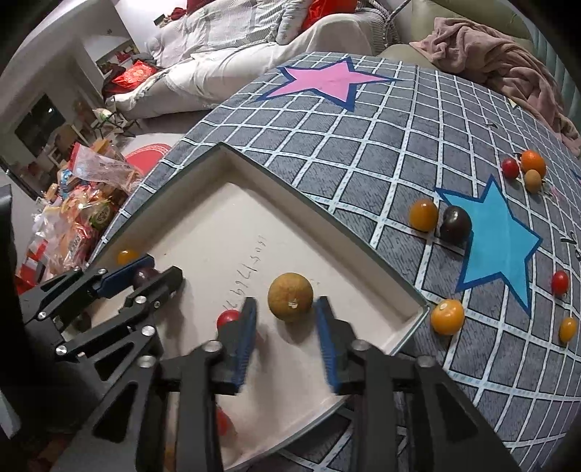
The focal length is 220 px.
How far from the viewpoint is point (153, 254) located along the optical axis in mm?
182

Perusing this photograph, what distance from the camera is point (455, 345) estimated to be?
0.326 feet

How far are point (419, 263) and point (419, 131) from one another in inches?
6.12

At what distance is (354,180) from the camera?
171 mm

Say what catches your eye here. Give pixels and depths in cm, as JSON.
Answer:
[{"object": "shallow white cardboard tray", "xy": [407, 291], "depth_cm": 9.6}, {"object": "grid-patterned worktop", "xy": [363, 145], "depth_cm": 18.8}, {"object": "round tan fruit", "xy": [291, 297], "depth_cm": 11.1}]

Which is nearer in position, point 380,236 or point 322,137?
point 380,236

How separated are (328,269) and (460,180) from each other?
0.15m

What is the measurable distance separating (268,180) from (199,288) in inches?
3.69

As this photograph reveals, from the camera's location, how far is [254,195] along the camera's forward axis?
0.18m

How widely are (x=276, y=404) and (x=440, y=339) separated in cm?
10.7

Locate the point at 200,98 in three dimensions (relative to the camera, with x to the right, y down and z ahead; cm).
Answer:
(-52.0, -92.0, 108.0)

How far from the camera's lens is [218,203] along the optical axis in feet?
0.62

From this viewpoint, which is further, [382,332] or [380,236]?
[380,236]

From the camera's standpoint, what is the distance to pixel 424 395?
46mm

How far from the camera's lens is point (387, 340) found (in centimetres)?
11.3

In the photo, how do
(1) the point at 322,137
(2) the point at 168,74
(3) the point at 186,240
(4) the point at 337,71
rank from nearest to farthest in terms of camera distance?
1. (3) the point at 186,240
2. (1) the point at 322,137
3. (4) the point at 337,71
4. (2) the point at 168,74

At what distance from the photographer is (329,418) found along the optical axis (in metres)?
0.10

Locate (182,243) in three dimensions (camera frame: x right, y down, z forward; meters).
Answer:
(-0.088, -0.005, 0.179)
